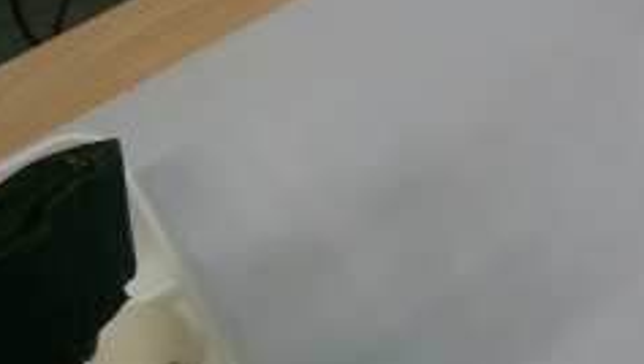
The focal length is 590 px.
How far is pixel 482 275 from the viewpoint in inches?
10.48

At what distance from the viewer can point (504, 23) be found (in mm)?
338

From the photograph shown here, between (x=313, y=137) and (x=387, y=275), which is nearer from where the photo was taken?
(x=387, y=275)

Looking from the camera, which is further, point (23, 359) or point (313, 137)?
point (313, 137)

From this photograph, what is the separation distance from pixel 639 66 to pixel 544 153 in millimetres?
81

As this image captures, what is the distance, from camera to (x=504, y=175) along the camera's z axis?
0.289 metres

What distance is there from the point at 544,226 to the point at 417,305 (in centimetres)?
7.2

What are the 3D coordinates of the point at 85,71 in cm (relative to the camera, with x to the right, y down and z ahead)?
(-15.3, -7.2, 39.4)

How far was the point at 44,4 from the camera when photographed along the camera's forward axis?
1356mm

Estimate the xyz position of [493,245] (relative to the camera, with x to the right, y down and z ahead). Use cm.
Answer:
(8.0, 3.0, 27.2)

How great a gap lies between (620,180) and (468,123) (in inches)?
3.16

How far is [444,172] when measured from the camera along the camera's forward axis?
0.294 metres

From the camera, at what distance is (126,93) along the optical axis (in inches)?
13.80

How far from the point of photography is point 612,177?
0.280m

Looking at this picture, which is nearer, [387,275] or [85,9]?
[387,275]

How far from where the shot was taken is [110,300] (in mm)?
85
